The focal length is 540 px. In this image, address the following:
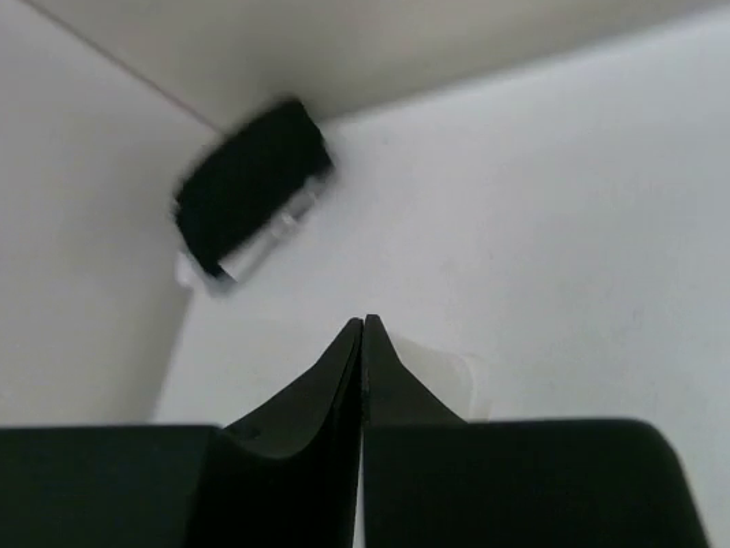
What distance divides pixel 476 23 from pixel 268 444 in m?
0.546

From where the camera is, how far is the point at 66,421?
27.94 inches

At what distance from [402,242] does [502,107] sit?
16.6cm

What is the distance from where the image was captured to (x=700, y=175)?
37.7cm

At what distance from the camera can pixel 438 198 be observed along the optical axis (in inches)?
20.85

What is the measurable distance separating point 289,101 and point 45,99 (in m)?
0.315

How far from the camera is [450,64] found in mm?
592

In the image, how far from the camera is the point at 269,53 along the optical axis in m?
0.655

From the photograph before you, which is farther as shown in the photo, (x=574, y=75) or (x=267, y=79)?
(x=267, y=79)

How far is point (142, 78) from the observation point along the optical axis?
0.784 metres

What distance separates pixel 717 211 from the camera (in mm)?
362

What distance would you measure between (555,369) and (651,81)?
25.0 cm

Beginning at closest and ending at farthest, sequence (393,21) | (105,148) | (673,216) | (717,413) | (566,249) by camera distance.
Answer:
(717,413) < (673,216) < (566,249) < (393,21) < (105,148)

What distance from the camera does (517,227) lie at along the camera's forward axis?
461 mm

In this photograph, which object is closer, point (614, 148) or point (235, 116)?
point (614, 148)

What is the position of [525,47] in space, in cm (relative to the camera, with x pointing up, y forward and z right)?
(23.0, 53.0, 16.2)

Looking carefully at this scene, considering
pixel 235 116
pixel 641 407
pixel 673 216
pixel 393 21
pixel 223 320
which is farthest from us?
pixel 235 116

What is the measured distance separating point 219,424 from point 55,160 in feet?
1.332

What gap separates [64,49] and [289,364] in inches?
20.49

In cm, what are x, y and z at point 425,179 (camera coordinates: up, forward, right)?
(9.7, 55.0, 6.3)

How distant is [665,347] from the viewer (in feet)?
1.159

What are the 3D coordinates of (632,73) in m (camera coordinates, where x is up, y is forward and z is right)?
(0.171, 0.442, 0.227)

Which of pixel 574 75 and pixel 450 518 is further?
pixel 574 75
